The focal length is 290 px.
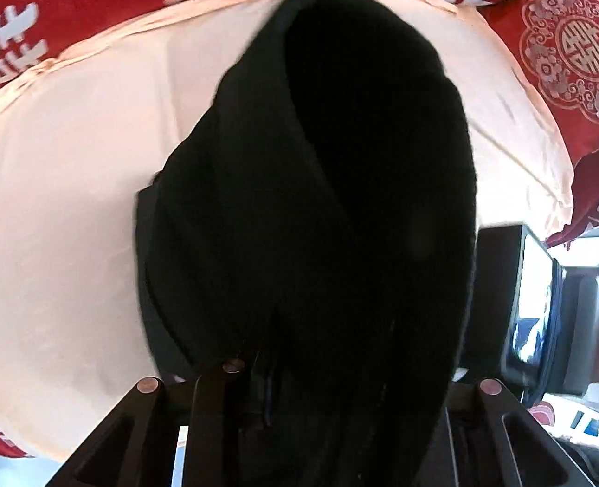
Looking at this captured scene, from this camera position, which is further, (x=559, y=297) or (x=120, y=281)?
(x=120, y=281)

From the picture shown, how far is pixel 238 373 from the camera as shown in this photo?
8.0cm

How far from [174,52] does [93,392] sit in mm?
406

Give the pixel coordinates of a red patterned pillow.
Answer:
[582, 55]

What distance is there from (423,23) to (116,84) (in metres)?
0.484

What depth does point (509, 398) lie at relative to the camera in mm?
53

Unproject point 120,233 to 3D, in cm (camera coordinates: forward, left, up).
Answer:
(24.6, 17.9, 0.9)

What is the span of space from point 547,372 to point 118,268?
33.7cm

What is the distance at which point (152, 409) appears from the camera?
0.060 meters

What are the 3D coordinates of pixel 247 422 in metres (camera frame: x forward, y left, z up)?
(0.070, 0.016, -0.052)

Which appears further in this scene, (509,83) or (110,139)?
(509,83)

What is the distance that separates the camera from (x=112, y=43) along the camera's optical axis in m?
0.249

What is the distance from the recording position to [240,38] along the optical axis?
293mm

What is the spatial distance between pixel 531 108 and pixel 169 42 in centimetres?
71.9

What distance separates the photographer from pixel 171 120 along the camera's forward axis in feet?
0.876

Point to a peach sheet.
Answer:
[61,209]

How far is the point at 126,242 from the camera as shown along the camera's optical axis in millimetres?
247

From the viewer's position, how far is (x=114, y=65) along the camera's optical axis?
25.0 centimetres

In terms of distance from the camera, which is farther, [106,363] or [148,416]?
[106,363]
